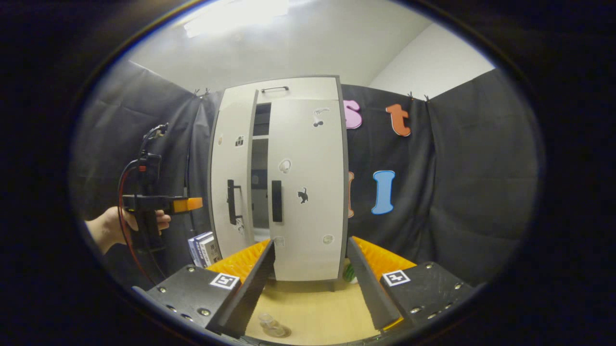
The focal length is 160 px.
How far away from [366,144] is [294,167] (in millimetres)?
583

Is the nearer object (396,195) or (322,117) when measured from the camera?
(322,117)

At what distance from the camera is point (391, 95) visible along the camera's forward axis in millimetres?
895

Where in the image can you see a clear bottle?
(271,328)

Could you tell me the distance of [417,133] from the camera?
87.7 cm

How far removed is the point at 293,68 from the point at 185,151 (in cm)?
211.0

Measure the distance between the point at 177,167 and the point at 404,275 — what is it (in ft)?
3.621

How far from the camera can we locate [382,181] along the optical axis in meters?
0.880

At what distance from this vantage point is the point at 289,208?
19.56 inches

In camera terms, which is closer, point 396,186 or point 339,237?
point 339,237

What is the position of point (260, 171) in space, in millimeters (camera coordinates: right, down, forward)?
(-263, -30, 813)

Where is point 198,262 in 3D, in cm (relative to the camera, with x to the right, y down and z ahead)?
(-59.0, 52.0, 53.2)

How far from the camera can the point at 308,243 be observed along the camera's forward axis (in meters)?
0.495

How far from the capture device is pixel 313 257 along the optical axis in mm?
494

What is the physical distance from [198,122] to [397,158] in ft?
4.501

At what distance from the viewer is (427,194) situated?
0.854 meters

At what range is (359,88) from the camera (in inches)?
35.57

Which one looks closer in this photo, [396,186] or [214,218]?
[214,218]
